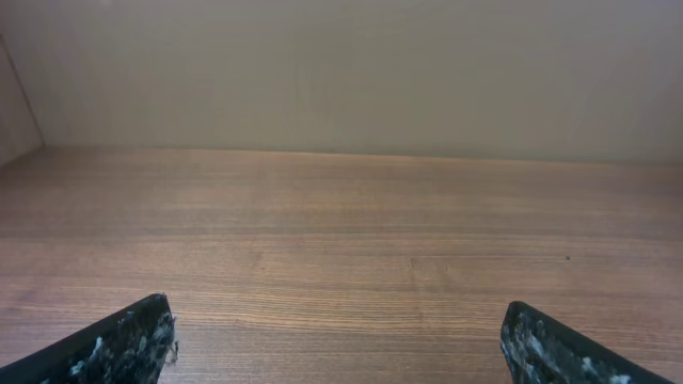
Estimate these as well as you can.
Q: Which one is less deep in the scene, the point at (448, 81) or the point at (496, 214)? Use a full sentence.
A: Looking at the point at (448, 81) and the point at (496, 214), what sits nearer the lens is the point at (496, 214).
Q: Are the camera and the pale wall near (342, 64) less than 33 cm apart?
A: no
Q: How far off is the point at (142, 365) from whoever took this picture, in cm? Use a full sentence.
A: The point at (142, 365) has a depth from the camera of 8.2 cm.
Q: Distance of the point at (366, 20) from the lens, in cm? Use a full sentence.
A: The camera's distance to the point at (366, 20) comes out to 53.3 cm.
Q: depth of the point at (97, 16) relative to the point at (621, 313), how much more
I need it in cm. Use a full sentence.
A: The additional distance from the camera to the point at (97, 16), beyond the point at (621, 313), is 21.7 cm.
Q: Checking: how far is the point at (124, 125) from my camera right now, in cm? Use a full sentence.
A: The distance from the camera to the point at (124, 125) is 62.3 cm.
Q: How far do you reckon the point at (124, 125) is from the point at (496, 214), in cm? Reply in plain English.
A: Straight-line distance, the point at (124, 125) to the point at (496, 214): 64.2 cm.
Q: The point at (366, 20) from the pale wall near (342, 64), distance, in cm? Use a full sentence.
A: The pale wall near (342, 64) lies at a distance from the point at (366, 20) of about 7.5 cm.
